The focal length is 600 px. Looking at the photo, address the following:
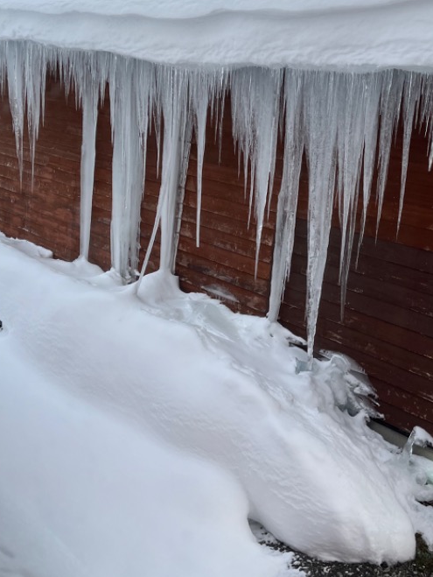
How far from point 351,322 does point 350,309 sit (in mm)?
103

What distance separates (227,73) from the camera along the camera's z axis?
13.5 feet

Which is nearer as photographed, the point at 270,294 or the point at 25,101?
the point at 270,294

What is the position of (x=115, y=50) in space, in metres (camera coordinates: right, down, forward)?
(-0.77, -1.82, 4.49)

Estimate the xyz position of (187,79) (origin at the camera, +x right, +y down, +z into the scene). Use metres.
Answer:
(-0.22, -1.60, 4.48)

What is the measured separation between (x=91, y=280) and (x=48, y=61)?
2225 mm

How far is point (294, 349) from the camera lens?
16.0 feet

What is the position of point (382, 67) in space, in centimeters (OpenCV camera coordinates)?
(83, -110, 285)

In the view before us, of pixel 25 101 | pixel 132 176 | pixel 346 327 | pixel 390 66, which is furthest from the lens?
pixel 25 101

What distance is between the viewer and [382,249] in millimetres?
4323

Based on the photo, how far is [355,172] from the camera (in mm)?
3885

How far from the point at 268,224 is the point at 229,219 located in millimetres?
476

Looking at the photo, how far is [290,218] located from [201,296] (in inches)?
49.8

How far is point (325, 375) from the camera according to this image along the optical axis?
461 cm

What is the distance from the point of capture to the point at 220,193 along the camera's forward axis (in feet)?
17.6

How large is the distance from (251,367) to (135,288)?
1.50 metres

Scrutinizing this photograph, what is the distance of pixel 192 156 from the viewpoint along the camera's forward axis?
560 centimetres

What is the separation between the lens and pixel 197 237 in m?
5.67

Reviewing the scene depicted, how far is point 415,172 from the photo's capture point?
4016 mm

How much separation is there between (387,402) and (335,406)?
0.41 m

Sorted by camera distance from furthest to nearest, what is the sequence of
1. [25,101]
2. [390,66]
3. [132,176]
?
[25,101], [132,176], [390,66]

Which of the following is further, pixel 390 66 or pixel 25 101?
pixel 25 101
